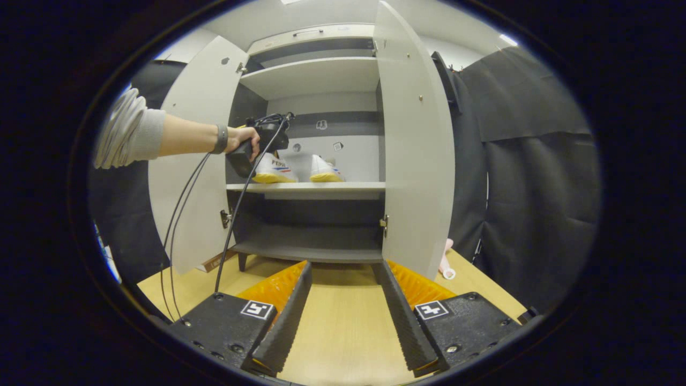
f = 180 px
Is the spot at 327,107 at a shallower depth than the spot at 339,293? (yes/no)
No

Which of these is closer to the viewer: the spot at 259,116 or the spot at 323,298? Use a full sentence.
Between the spot at 259,116 and the spot at 323,298, the one more in the foreground is the spot at 323,298.

Please identify which of the spot at 437,96 and the spot at 380,141 is nearest the camera. Use a full sentence.
Between the spot at 437,96 and the spot at 380,141, the lens is nearest to the spot at 437,96.

Distance from the spot at 327,107 to the spot at 380,141? Use a full sentence.
The estimated distance from the spot at 327,107 to the spot at 380,141 is 30 centimeters.

I'd like the distance from the camera to the spot at 250,267. Use a full sentence.
The spot at 250,267 is at a depth of 50 centimeters.

